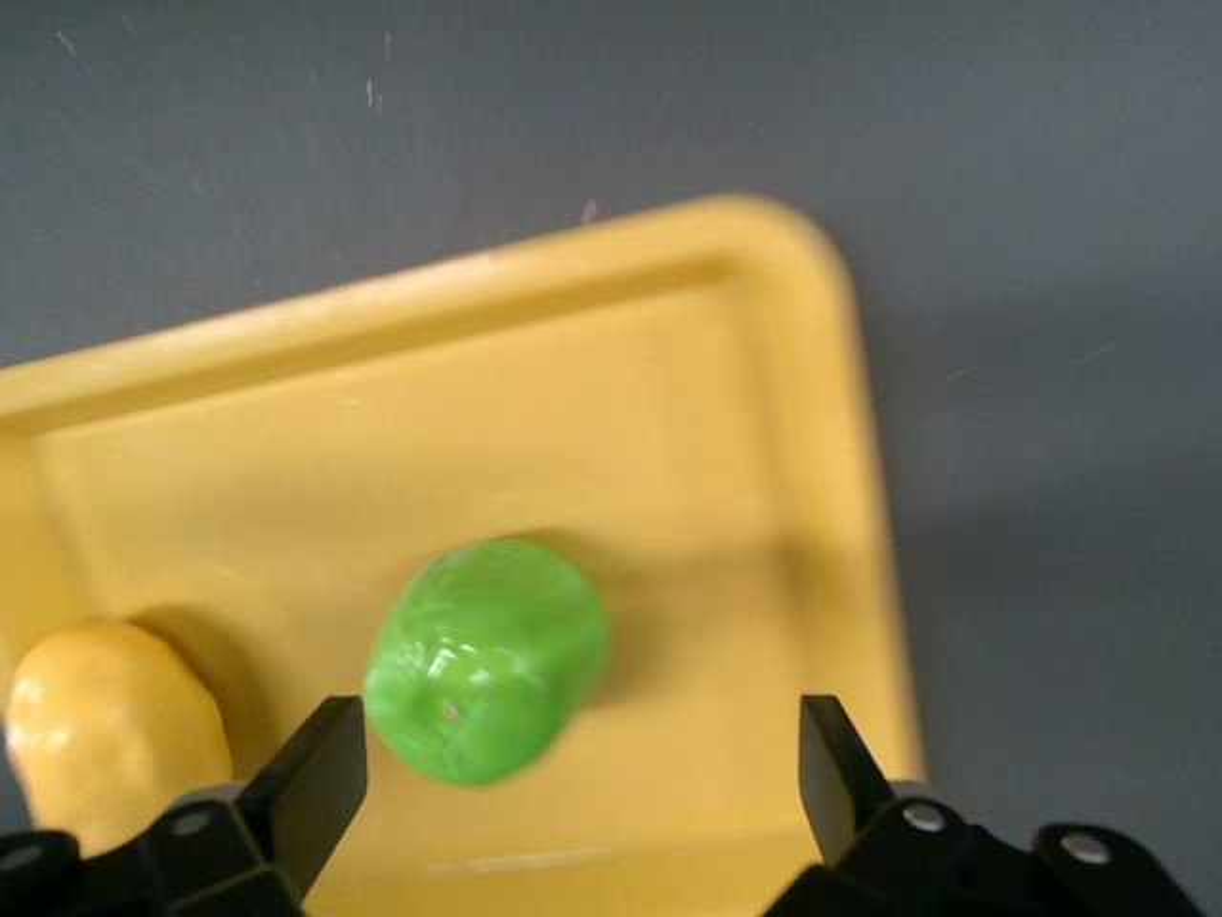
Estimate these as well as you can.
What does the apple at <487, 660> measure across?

78mm.

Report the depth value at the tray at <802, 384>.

226mm.

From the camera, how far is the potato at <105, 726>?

256mm.

